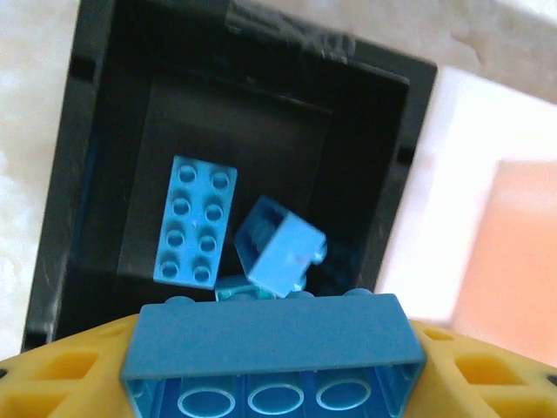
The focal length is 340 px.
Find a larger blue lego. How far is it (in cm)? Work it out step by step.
Pixel: (298, 356)
Endpoints: (127, 353), (424, 353)
Size in pixels = 424 - 127 = 297 px
Physical size ≈ 6.3 cm
Depth = focal length × physical size / size in pixels = 340 × 6.3 / 297 = 7.2 cm
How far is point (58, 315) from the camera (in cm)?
11.4
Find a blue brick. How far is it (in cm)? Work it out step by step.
Pixel: (202, 186)
Endpoints: (182, 284), (206, 162)
Size in pixels = √((206 - 182)² + (284 - 162)²) = 124 px
Physical size ≈ 6.1 cm
Depth = focal length × physical size / size in pixels = 340 × 6.1 / 124 = 16.7 cm
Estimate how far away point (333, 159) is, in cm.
17.9
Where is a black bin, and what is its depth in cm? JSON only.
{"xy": [265, 93], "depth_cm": 18.6}
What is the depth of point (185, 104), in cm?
18.2
